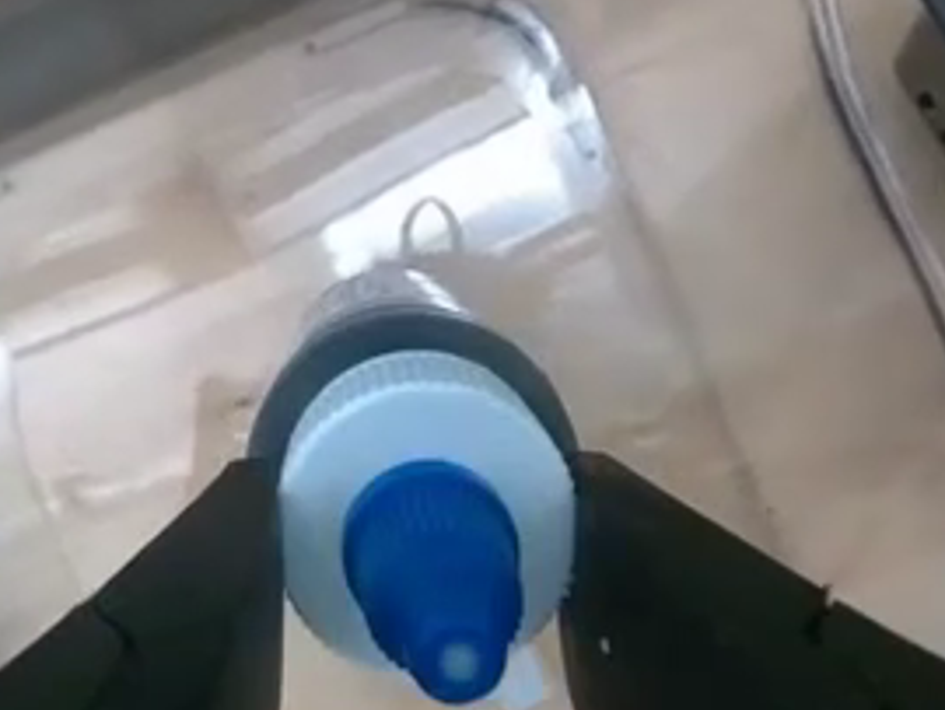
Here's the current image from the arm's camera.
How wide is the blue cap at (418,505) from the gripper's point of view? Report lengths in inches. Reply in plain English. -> A gripper closing on the blue cap at (418,505) needs an opening of about 0.5 inches.
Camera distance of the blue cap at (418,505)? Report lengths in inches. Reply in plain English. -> In this image, the depth of the blue cap at (418,505) is roughly 3.5 inches.
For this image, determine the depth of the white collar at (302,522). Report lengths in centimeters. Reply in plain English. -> The white collar at (302,522) has a depth from the camera of 9.5 centimeters.
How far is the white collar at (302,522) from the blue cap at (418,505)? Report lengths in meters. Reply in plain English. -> In the real scene, the white collar at (302,522) and the blue cap at (418,505) are separated by 0.012 meters, point to point.
